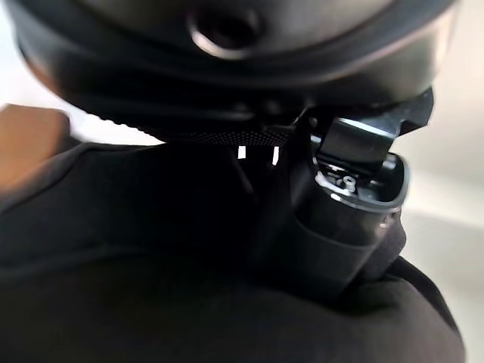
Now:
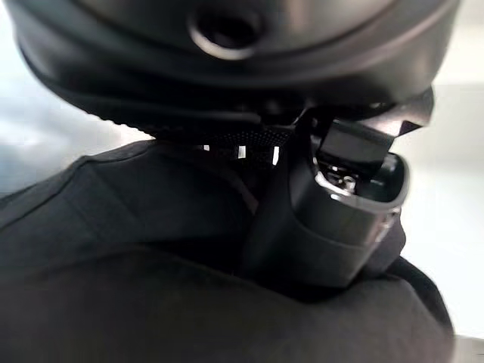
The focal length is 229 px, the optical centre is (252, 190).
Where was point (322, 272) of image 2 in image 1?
on the gripper
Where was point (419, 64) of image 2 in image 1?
on the gripper
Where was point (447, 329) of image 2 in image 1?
on the gripper
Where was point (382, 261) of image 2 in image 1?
on the gripper
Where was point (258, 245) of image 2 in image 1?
on the gripper
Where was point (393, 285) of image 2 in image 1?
on the gripper
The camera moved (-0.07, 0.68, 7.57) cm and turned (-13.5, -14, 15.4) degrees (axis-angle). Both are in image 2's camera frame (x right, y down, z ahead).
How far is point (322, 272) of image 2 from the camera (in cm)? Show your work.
In image 1: it moves with the camera, so can't triangulate
Depth by eye ≈ 6.7 cm
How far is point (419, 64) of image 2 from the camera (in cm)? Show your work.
In image 1: it moves with the camera, so can't triangulate
Depth by eye ≈ 5.0 cm
